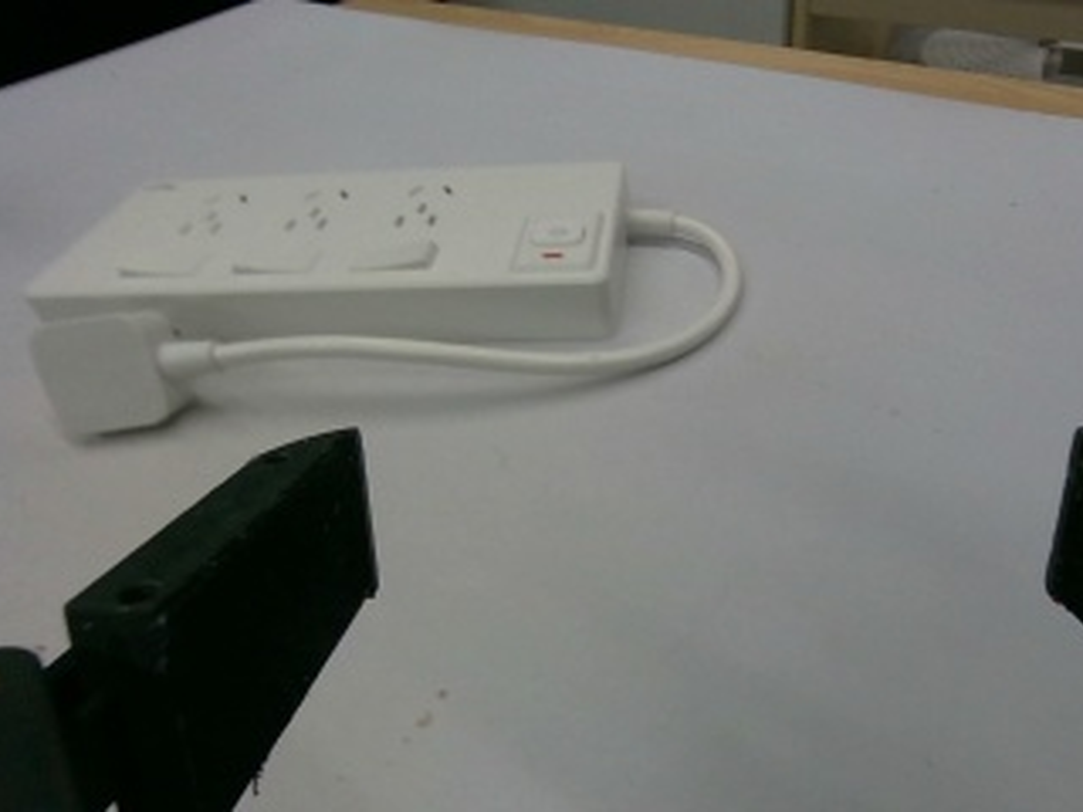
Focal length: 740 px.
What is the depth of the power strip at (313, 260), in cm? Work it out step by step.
Physical size ≈ 21.2 cm
Edge pixels: (48, 270), (619, 249)
Apparent size = √((619 − 48)² + (270 − 249)²) = 571 px
Distance from the camera = focal length × physical size / apparent size = 740 × 21.2 / 571 = 27.5 cm
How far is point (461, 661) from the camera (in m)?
0.17
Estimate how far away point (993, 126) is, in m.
0.35
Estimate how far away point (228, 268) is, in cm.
26.1
